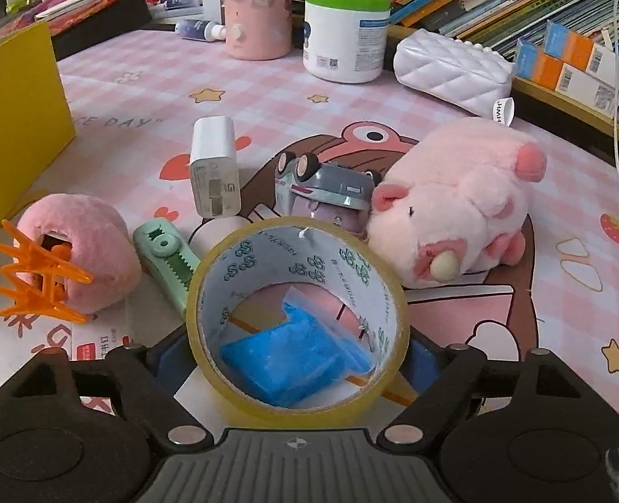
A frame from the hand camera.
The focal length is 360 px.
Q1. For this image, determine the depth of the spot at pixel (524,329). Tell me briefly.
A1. About 18.0 cm from the camera.

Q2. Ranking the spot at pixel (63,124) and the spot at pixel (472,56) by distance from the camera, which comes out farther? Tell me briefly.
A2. The farther one is the spot at pixel (472,56).

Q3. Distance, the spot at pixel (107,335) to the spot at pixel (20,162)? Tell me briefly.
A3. Around 18.4 cm.

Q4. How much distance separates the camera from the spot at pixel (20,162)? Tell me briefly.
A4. It's 21.7 cm away.

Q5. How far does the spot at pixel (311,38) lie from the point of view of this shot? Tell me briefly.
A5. Roughly 34.9 cm.

